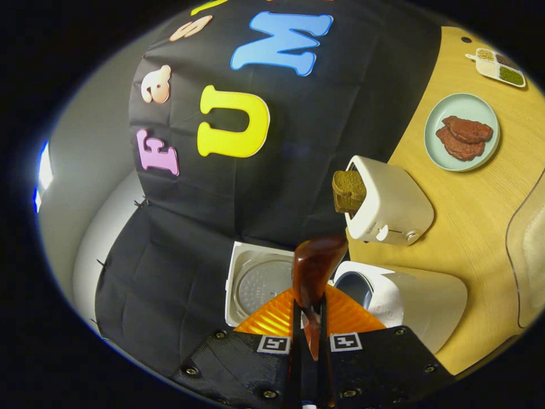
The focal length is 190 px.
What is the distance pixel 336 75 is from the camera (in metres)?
0.426

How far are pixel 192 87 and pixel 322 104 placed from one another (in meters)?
0.532

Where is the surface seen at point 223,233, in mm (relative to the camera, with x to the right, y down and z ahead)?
(-326, 214, 1171)

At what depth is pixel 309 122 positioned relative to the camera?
58.3 cm

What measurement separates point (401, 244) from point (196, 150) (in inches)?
34.02

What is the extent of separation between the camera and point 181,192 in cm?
99.0

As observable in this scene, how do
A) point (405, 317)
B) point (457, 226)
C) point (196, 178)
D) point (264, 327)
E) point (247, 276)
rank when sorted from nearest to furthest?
1. point (264, 327)
2. point (405, 317)
3. point (457, 226)
4. point (247, 276)
5. point (196, 178)

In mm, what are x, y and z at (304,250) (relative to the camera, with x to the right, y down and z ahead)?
(15, 26, 89)

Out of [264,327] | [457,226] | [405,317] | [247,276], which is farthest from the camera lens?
[247,276]

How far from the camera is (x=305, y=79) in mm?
469

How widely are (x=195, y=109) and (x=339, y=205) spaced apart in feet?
2.309

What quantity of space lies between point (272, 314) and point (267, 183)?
0.736 m

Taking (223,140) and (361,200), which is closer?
(361,200)

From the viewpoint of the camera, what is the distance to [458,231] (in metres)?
0.206

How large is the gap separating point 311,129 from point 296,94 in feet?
0.519

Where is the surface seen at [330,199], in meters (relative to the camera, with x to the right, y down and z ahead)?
(0.258, -0.028, 0.787)

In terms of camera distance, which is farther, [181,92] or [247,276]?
[181,92]

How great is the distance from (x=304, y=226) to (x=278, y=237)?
0.634 ft

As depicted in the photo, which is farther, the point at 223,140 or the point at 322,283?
the point at 223,140

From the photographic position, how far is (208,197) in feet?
3.134

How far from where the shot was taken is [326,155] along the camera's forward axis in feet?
2.155

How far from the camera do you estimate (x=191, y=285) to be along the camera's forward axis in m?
1.002

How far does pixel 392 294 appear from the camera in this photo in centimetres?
14.9
